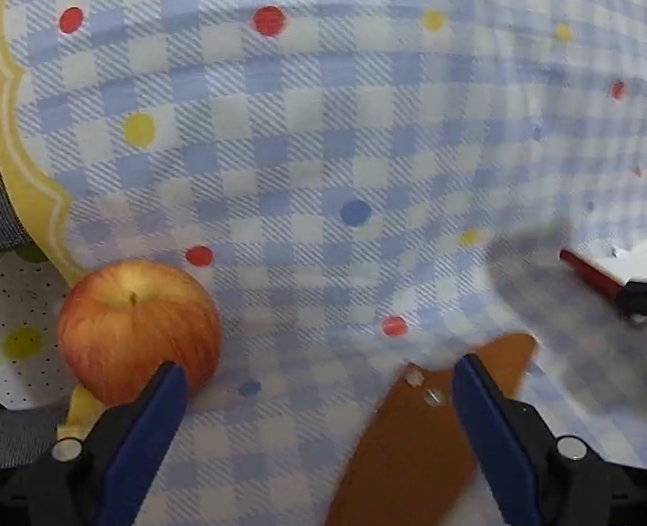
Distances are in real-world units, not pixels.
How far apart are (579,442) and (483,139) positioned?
17.4cm

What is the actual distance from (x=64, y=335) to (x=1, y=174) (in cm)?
8.0

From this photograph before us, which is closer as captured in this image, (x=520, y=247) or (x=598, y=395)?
(x=598, y=395)

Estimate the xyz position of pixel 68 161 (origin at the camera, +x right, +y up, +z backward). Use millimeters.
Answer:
(-111, 44, -152)

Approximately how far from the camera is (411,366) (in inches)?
7.43

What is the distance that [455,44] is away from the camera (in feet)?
0.544

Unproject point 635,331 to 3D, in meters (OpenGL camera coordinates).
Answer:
(0.189, -0.041, -0.197)

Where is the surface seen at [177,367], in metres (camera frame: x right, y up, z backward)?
(-0.040, -0.029, -0.107)

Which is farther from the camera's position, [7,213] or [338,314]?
[338,314]

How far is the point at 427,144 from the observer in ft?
0.631

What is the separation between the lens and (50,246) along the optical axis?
0.177 metres

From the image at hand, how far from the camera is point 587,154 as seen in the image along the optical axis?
24.7 cm

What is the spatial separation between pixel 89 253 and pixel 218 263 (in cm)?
6.9

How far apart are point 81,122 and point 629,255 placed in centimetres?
39.4

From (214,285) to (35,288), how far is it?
235 mm

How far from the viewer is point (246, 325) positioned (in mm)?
239

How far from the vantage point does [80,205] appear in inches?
6.56

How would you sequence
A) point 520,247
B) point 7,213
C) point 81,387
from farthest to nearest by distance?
point 520,247 → point 81,387 → point 7,213

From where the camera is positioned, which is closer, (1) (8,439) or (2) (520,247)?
(1) (8,439)

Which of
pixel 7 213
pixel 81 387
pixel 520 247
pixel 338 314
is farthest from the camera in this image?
pixel 520 247

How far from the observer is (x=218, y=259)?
0.703 ft

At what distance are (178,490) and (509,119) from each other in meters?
0.250

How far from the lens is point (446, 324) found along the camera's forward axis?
9.85 inches
